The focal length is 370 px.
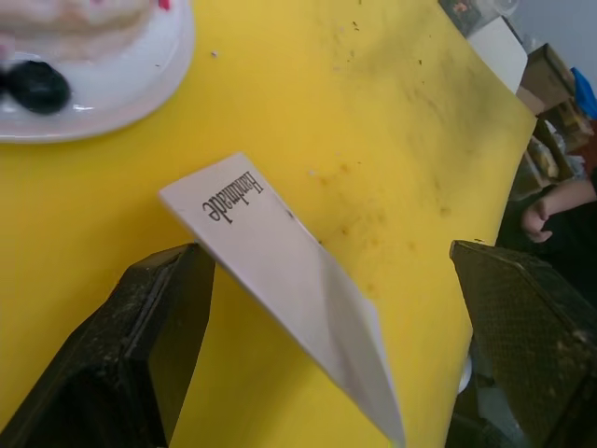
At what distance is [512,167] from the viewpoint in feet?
0.93

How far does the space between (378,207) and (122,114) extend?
117mm

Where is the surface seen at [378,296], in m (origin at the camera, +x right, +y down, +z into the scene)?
(0.033, 0.030, 0.158)

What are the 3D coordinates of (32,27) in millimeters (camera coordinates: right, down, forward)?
(-65, -48, 88)

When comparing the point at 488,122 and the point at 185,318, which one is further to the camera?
the point at 488,122

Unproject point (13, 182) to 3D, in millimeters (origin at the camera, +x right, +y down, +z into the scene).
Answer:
(-75, -12, 94)

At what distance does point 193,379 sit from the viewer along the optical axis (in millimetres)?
90

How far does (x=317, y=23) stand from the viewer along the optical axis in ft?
0.65

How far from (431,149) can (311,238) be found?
130 millimetres

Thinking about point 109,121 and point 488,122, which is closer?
point 109,121

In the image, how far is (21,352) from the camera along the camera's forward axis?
79mm

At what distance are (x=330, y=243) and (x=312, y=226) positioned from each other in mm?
11

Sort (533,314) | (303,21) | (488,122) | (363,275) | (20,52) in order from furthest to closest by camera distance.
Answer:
(488,122) > (303,21) > (363,275) > (20,52) > (533,314)

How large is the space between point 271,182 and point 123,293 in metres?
0.08

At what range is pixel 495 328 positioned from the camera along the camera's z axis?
81 millimetres

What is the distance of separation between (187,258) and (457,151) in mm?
214

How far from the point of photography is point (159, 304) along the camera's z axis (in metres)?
0.07

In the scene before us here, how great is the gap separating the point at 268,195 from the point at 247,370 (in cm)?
5.4

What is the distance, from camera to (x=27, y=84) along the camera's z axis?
0.09m

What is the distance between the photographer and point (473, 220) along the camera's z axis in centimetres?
22.6

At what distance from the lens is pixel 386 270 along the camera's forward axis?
168 millimetres

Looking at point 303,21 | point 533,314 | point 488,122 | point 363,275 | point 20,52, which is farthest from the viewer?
point 488,122

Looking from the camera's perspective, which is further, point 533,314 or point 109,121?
point 109,121
